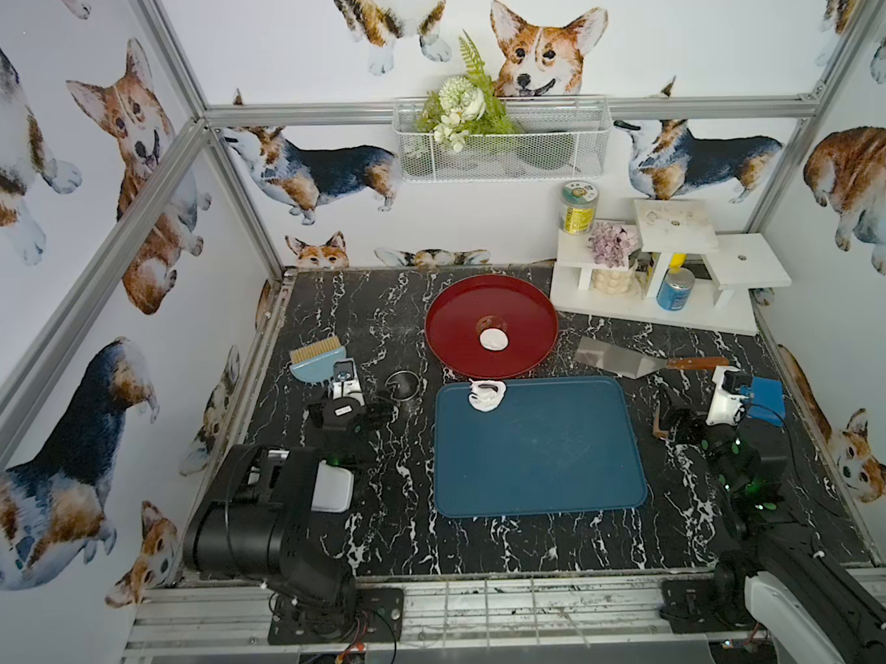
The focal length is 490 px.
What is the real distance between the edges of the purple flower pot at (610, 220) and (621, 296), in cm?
23.3
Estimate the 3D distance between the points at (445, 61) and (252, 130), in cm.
42.0
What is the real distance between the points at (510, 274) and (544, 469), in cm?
50.4
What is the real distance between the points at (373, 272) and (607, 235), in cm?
59.8
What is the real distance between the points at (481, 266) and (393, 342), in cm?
31.6
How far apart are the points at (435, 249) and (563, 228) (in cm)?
34.4
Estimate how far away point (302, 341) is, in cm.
109.9
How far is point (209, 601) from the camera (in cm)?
78.5
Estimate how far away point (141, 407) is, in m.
0.771
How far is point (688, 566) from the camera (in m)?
0.796
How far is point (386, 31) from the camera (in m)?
0.854
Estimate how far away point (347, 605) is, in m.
0.668
